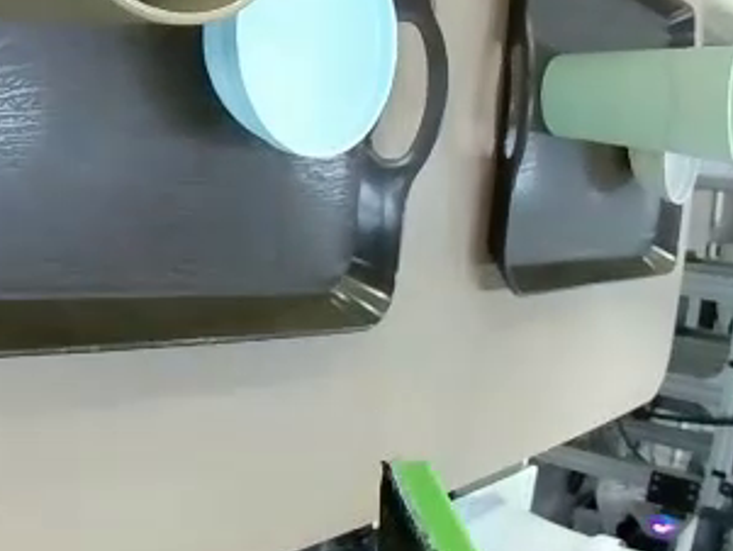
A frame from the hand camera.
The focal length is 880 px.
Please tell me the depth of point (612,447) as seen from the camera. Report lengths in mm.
2562 mm
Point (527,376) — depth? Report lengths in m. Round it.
0.75 m
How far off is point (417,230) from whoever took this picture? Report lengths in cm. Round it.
59 cm
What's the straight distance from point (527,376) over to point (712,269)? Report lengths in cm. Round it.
211 cm
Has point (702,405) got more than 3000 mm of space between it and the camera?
No
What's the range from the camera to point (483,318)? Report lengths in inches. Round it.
27 in
